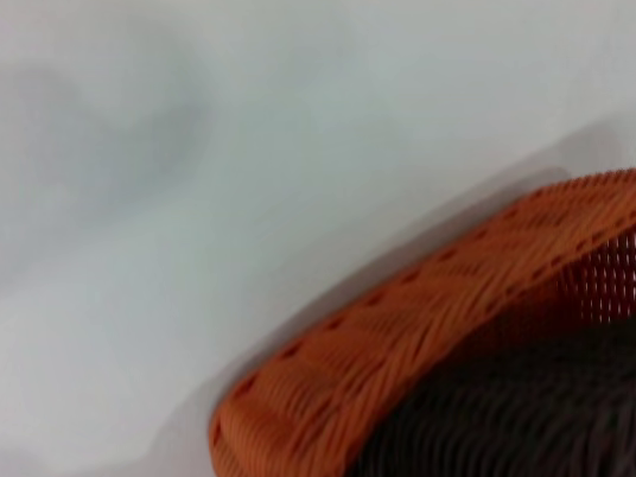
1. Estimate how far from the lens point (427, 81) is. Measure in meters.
The camera is 0.325 meters from point (427, 81).
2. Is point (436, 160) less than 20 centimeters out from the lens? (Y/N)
N
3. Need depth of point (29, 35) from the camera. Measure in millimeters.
Point (29, 35) sits about 217 millimeters away.
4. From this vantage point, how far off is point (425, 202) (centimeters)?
Depth: 34.7 centimeters.
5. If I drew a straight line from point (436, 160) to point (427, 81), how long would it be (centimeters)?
About 3.9 centimeters, straight-line.
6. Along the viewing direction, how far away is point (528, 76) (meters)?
Estimated at 0.369 meters.
